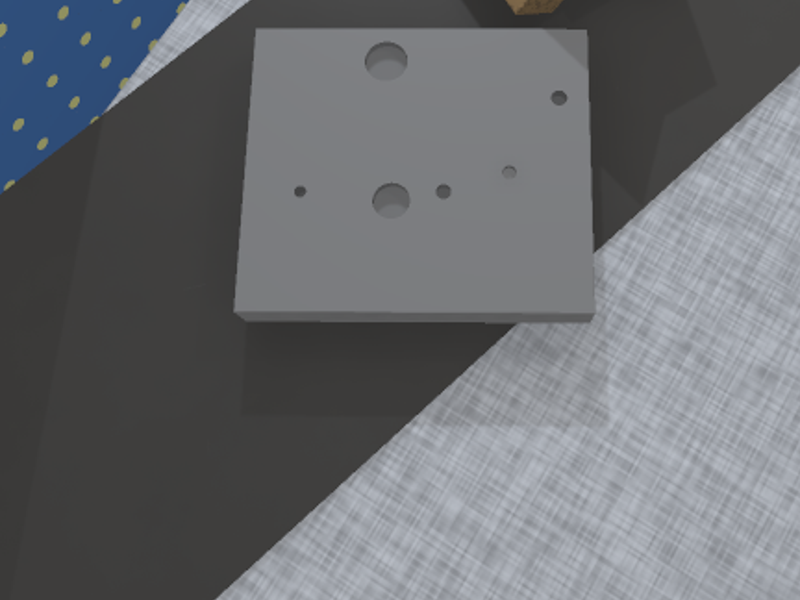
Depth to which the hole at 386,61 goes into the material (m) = 0.005
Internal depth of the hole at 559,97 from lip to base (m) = 0.008
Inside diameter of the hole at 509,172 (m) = 0.008
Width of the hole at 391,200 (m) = 0.020
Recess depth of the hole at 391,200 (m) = 0.006
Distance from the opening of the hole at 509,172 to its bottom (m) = 0.003
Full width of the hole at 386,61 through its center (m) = 0.024
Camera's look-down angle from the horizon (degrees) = 78
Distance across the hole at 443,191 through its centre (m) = 0.008
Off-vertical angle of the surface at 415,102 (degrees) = 90
